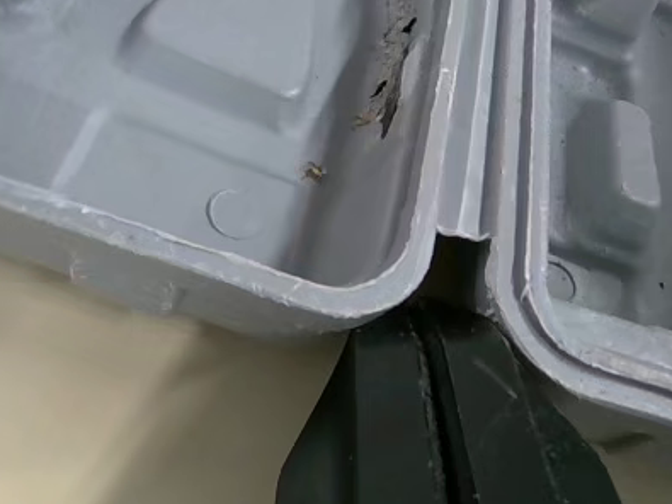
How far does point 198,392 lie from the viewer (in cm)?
9.3

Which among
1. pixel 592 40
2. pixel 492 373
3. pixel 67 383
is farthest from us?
pixel 592 40

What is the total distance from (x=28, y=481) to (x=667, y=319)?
0.098 metres

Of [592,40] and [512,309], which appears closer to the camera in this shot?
[512,309]

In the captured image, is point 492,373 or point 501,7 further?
point 501,7

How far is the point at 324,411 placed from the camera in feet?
0.227

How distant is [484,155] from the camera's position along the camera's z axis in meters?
0.088

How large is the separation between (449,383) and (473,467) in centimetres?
1.0

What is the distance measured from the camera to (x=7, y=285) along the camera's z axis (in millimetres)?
93

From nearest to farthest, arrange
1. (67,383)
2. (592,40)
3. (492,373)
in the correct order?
(492,373) < (67,383) < (592,40)

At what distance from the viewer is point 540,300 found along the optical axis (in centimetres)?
7.7

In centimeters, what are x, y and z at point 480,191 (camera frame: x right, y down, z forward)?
(1.8, -0.8, 8.5)

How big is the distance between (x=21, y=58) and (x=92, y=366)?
4.6cm

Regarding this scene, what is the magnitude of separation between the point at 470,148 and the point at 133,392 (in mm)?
55

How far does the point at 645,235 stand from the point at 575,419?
1.72 inches

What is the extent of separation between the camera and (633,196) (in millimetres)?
108

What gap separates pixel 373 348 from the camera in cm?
7.2

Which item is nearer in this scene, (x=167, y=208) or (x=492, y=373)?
(x=492, y=373)

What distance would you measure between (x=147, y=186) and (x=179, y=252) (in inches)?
1.27

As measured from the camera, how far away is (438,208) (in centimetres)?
8.0

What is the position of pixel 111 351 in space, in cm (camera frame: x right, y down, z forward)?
(-3.1, 1.4, 9.2)

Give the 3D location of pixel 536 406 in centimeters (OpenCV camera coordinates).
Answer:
(2.0, 1.5, 6.6)

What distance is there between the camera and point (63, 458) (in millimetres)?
85
